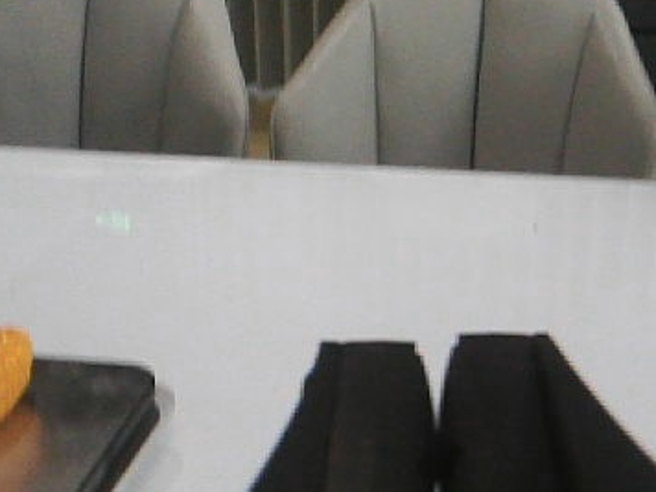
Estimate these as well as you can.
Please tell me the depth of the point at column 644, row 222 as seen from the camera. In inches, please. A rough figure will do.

30 inches

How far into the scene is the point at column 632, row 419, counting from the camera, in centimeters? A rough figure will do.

50 centimeters

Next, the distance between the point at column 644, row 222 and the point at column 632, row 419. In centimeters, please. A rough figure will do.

31 centimeters

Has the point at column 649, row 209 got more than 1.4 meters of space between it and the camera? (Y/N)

N

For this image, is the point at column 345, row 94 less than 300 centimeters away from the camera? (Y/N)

Y

